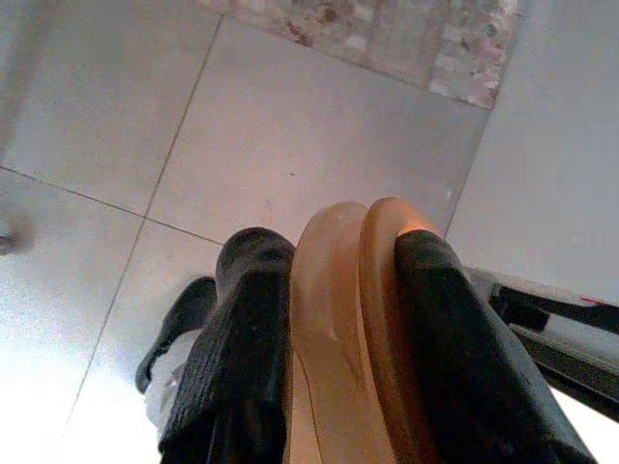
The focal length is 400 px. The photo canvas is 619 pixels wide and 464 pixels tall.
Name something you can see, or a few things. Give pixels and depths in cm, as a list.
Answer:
- orange bowl (354, 319): 6.9 cm

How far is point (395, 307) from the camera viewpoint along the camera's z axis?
70 millimetres

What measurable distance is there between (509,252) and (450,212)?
0.168 meters

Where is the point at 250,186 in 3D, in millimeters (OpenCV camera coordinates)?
(-106, -75, 622)

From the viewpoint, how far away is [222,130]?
1.993 ft

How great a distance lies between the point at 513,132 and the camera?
62.8 cm

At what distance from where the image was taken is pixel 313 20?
623 mm

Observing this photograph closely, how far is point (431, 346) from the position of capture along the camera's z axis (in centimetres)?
6.1

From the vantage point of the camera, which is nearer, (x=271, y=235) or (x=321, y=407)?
(x=321, y=407)

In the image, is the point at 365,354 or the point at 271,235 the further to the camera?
the point at 271,235

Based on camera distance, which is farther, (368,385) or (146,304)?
(146,304)

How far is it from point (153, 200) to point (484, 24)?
62.9 centimetres

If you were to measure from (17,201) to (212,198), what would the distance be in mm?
269

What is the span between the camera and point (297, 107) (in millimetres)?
630

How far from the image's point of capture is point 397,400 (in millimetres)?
59

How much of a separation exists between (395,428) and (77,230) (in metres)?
0.631

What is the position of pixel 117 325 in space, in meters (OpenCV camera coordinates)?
(-0.303, 0.138, 0.592)

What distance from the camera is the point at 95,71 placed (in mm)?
564
